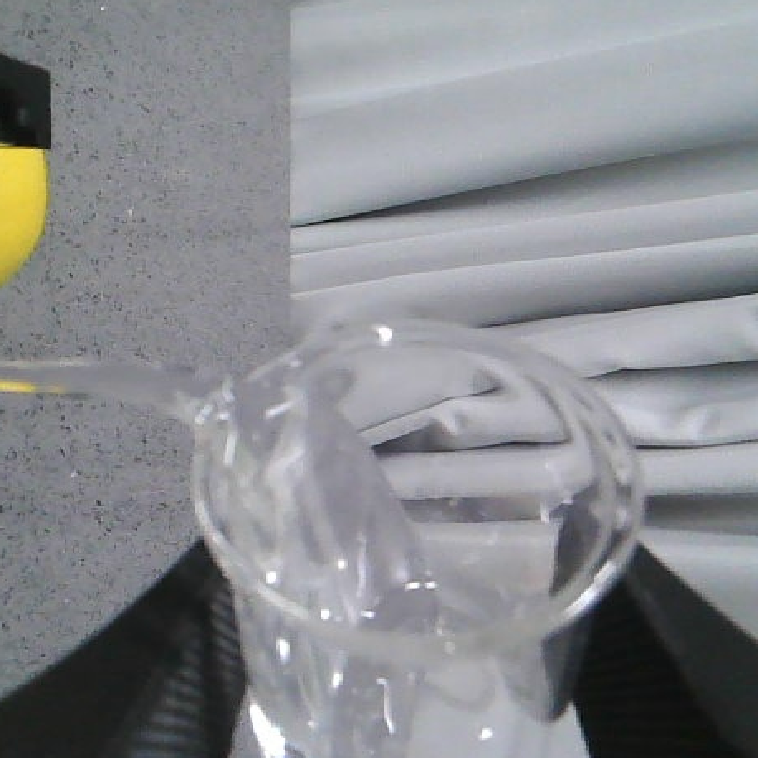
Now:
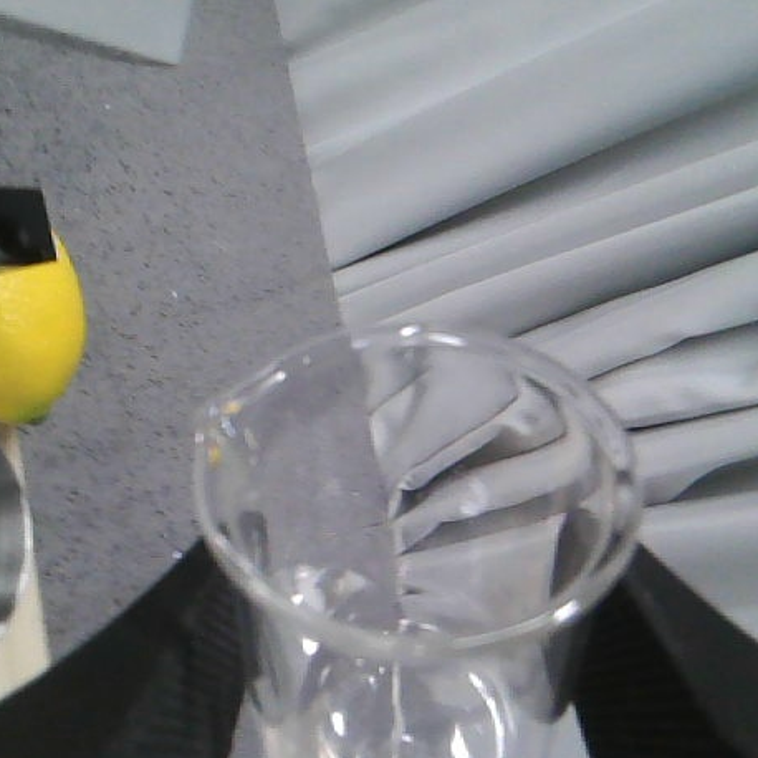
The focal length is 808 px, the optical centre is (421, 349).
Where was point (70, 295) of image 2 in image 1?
[36, 190]
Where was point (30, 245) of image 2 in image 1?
[27, 126]
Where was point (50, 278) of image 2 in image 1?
[20, 166]
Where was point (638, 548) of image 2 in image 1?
on the gripper
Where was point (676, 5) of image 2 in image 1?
[682, 48]
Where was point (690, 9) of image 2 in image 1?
[695, 55]
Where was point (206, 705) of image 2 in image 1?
on the gripper
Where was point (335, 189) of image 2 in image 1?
[312, 146]
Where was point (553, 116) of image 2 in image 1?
[543, 126]
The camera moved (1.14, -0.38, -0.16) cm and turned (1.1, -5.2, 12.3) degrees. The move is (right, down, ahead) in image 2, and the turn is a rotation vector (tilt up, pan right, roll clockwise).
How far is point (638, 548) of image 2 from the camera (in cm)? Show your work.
In image 1: it moves with the camera, so can't triangulate
Depth by eye ~ 10.1 cm
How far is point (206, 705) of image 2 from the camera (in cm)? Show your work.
In image 1: it moves with the camera, so can't triangulate
Depth by eye ~ 8.5 cm
